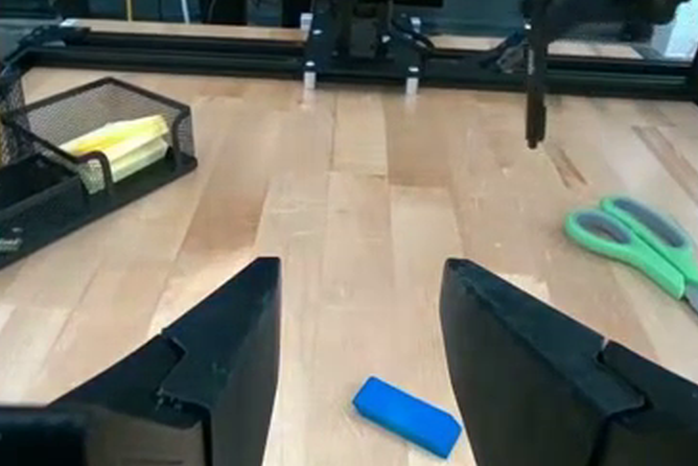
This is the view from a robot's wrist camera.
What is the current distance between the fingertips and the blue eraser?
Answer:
21.1 centimetres
